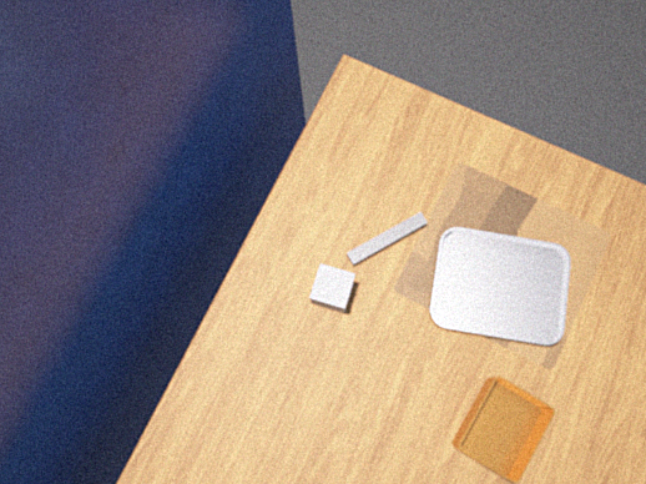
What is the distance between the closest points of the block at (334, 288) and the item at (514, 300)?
roughly 0.126 meters
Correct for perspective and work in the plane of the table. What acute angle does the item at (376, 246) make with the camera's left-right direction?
roughly 29°
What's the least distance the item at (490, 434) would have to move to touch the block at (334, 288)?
roughly 0.245 meters
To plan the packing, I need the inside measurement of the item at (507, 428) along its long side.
roughly 0.119 meters
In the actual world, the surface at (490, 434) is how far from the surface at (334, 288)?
roughly 0.330 meters
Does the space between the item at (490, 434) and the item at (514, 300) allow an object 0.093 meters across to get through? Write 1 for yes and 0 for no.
0
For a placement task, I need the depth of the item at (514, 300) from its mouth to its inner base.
roughly 0.020 meters
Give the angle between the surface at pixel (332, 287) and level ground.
roughly 0°
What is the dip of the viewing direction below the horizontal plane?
roughly 75°
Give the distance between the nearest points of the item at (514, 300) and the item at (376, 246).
roughly 0.032 meters
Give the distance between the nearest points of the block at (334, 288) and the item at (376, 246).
roughly 0.023 meters
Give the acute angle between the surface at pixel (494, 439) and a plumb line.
roughly 90°
